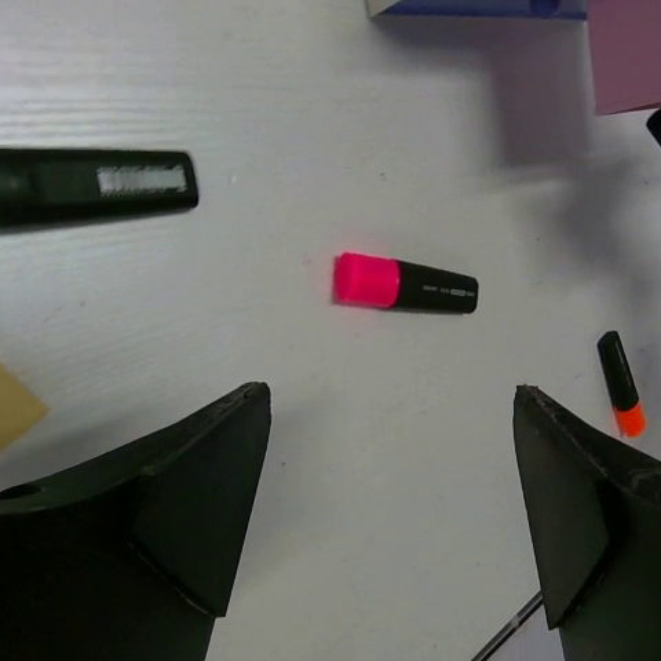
**Question:** Align with the pink-ended marker at pixel (368, 281): left or right?
**Answer:** Left

**Question:** How far forward until the jaws are level with the pink-ended marker at pixel (368, 281)? No need to be exact. Write numbers in words.
**Answer:** Twelve centimetres

